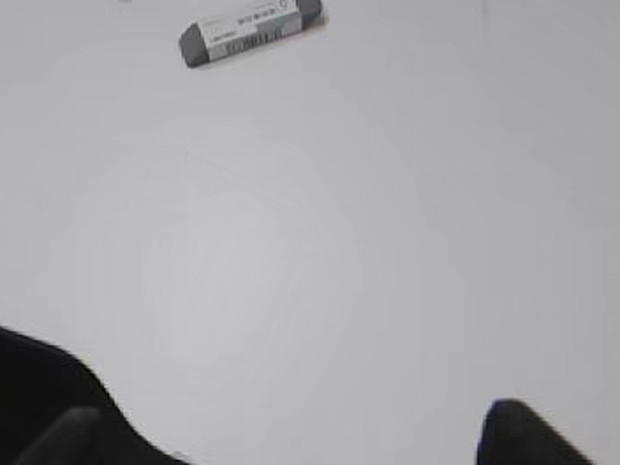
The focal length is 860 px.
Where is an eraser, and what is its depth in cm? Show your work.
Pixel: (268, 20)
Opposite edges: (182, 48), (321, 2)
Apparent size = sqrt((321 - 182)^2 + (48 - 2)^2) = 146 px
Physical size ≈ 6.4 cm
Distance = focal length * physical size / apparent size = 860 * 6.4 / 146 = 37.7 cm
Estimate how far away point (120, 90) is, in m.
0.38
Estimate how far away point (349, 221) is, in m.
0.35
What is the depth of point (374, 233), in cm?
34.8
